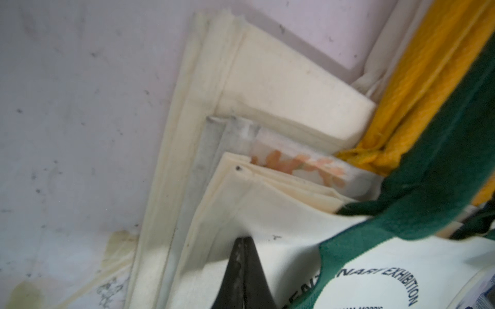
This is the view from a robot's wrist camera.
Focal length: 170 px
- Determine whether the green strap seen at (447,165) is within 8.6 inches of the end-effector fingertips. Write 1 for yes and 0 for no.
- 1
